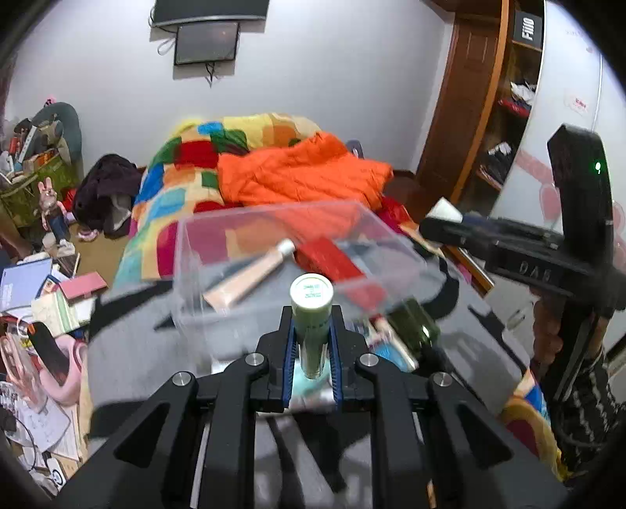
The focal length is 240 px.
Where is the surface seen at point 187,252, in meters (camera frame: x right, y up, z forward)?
(-0.148, 0.000, 0.254)

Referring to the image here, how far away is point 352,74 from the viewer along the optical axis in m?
1.506

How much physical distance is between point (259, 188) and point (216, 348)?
471 millimetres

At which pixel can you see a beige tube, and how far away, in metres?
(250, 274), 0.291 metres

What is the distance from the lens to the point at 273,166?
23.96 inches

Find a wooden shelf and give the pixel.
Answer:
[505,129]

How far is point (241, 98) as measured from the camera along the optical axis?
1.366m

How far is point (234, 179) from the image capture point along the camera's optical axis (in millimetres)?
620

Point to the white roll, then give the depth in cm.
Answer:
[444,210], 17.2 cm

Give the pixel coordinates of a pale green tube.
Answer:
(311,313)

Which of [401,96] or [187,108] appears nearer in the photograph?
[187,108]

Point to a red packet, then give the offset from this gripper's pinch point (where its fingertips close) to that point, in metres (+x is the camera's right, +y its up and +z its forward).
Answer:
(333, 259), offset (0.027, 0.027, 0.194)

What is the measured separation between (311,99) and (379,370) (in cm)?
191.8

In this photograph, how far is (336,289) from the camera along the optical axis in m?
0.207

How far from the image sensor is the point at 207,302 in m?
0.253

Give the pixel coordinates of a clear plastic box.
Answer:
(204,251)

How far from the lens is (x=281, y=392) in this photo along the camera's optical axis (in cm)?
6.8

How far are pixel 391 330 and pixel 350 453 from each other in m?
0.139

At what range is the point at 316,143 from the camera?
70.2 cm

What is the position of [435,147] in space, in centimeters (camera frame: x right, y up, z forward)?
(123.1, 107.0, 203.7)

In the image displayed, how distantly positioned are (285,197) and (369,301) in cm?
40.9

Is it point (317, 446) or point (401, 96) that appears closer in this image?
point (317, 446)

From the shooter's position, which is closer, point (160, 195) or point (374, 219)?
point (374, 219)
